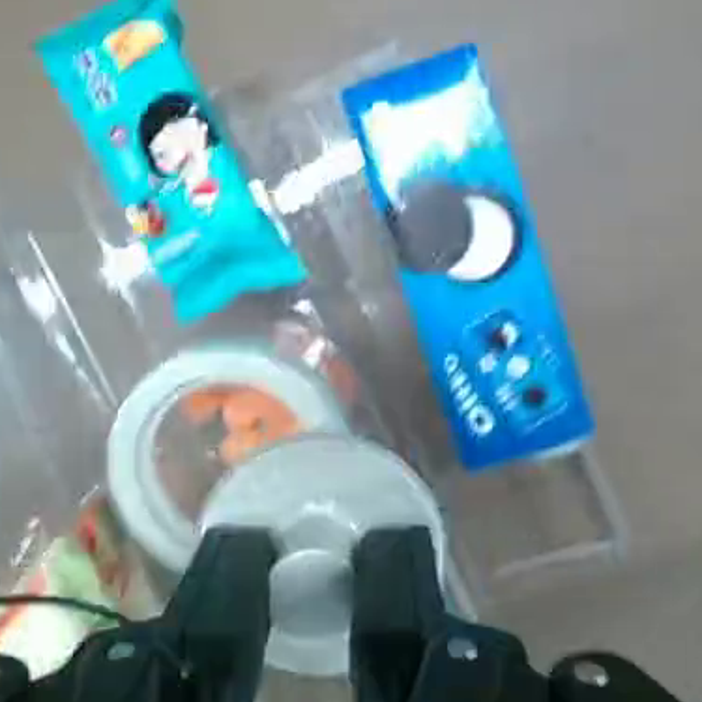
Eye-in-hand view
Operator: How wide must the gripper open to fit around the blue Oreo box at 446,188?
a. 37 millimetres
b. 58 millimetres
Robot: b.
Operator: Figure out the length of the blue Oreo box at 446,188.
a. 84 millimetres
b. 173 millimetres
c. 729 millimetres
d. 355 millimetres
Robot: b.
